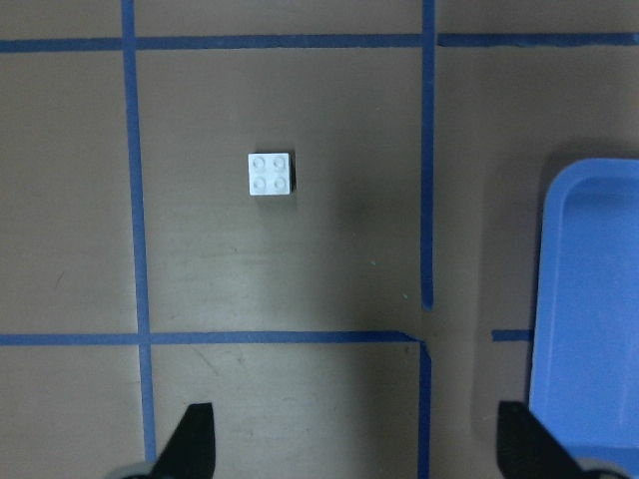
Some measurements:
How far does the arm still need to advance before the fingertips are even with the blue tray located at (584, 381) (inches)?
9.1 inches

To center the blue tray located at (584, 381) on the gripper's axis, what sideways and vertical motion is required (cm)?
Right: 21.3 centimeters / down: 9.1 centimeters

